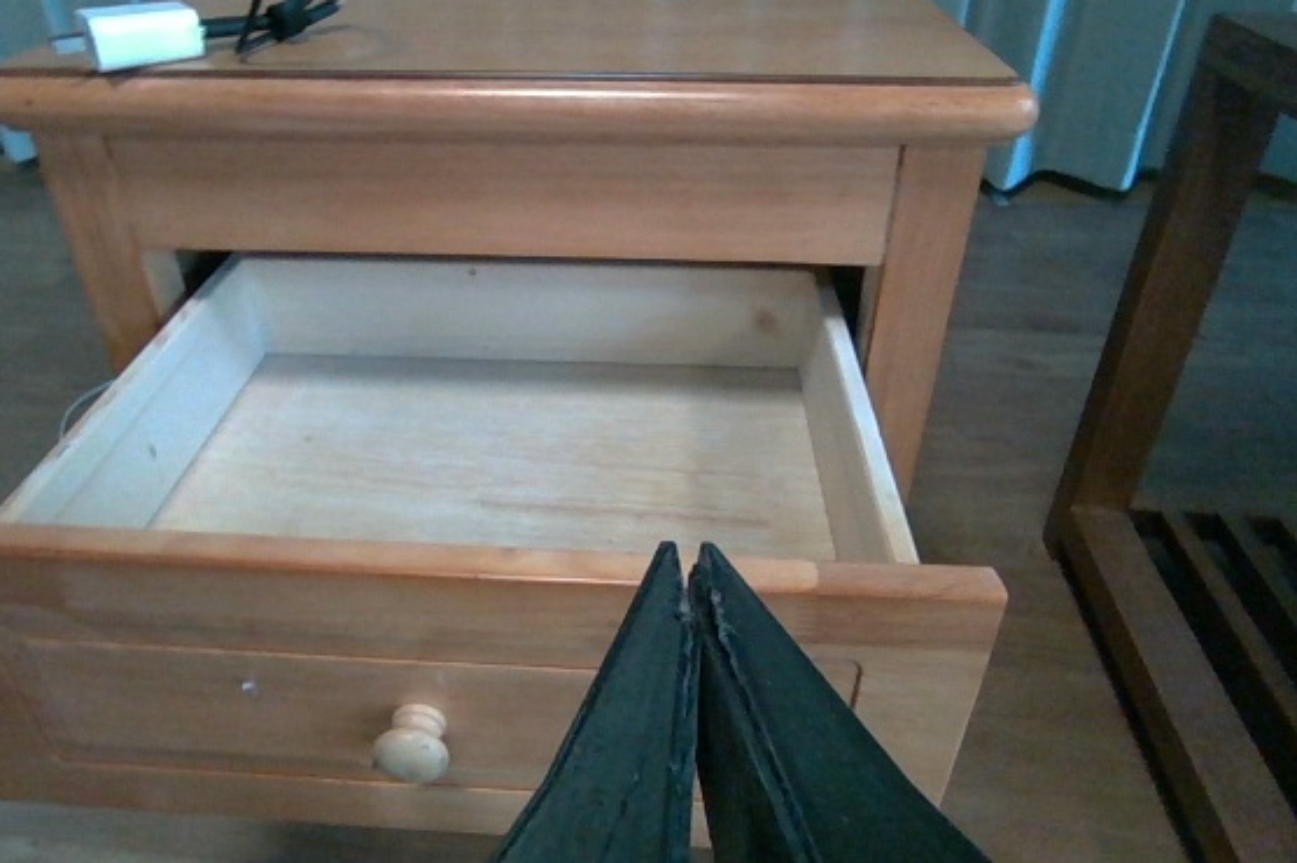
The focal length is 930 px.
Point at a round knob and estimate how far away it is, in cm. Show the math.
Pixel: (409, 752)
Opposite edges: (411, 705), (411, 782)
Apparent size = 782 - 705 = 77 px
True size ≈ 2.4 cm
Distance from the camera = focal length × true size / apparent size = 930 × 2.4 / 77 = 29.0 cm
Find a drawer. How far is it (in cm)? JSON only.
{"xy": [372, 486], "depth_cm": 47.9}
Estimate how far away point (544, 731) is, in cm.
32.0
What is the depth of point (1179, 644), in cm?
68.1
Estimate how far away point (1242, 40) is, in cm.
57.6
